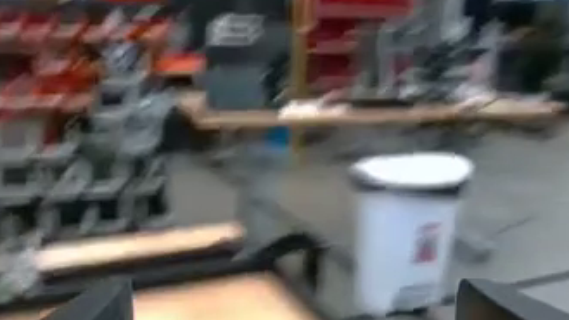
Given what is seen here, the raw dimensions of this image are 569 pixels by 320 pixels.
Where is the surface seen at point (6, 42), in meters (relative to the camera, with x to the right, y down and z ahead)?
(-1.026, -0.431, 2.024)

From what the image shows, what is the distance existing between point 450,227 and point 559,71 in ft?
12.743

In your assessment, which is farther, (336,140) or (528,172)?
(336,140)

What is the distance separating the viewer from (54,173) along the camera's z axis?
2128mm

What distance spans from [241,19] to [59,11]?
300.7cm

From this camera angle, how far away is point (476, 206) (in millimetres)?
3659

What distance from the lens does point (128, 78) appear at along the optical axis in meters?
2.132

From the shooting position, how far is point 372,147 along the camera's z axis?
505.8 cm

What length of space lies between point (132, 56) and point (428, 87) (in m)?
1.550

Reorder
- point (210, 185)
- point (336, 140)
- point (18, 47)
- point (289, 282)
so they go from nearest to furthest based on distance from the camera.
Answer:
point (289, 282), point (18, 47), point (210, 185), point (336, 140)

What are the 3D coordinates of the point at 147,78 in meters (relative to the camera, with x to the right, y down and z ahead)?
(-0.538, -0.314, 2.186)

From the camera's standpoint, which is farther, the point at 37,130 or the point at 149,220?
the point at 149,220

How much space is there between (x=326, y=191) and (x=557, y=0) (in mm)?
3072

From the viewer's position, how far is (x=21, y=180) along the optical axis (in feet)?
6.892

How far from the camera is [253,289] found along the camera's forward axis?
0.687 metres

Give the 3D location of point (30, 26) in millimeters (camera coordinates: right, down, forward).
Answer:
(-932, -485, 2024)

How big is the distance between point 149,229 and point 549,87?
178.37 inches

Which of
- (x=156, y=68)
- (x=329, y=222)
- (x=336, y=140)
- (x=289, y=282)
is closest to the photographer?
(x=289, y=282)

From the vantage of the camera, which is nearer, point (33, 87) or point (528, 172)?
point (33, 87)

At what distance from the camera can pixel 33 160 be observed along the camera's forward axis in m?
2.065

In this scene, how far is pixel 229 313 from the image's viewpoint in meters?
0.627

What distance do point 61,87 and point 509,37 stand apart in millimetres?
4499

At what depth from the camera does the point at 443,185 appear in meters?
2.113
